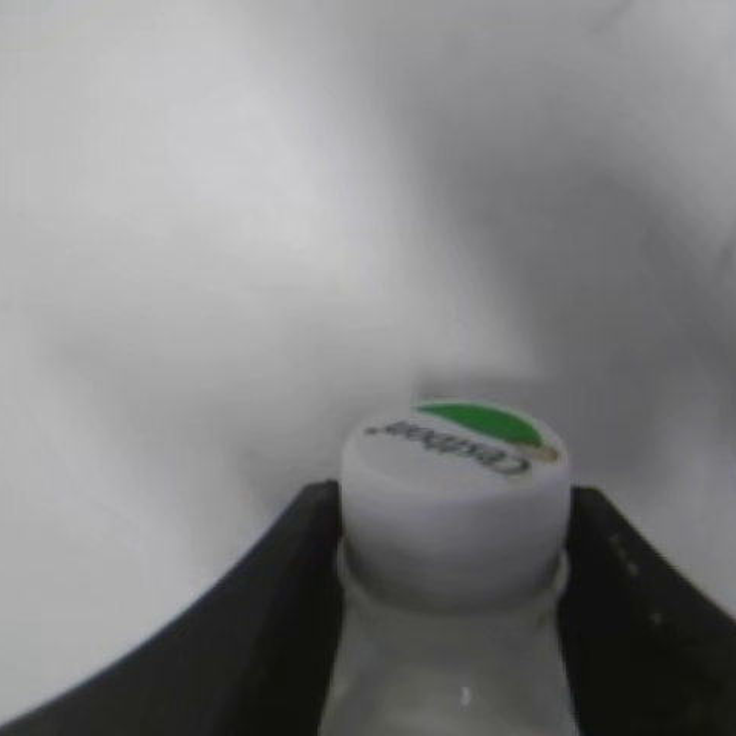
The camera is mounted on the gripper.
- Judging by the image, how wide do you think the white cap at pixel <456, 486> is? Roughly is fine.
- 30 millimeters
